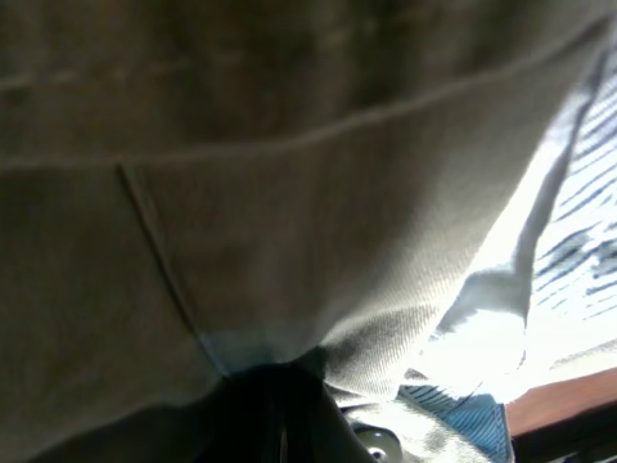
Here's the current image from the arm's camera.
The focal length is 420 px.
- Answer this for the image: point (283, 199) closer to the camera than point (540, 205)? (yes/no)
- yes
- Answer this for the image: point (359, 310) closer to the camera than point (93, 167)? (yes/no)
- no
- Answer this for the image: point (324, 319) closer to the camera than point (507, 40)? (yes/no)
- no
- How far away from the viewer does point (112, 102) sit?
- 5.7 centimetres
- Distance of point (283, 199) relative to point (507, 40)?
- 4.5 centimetres
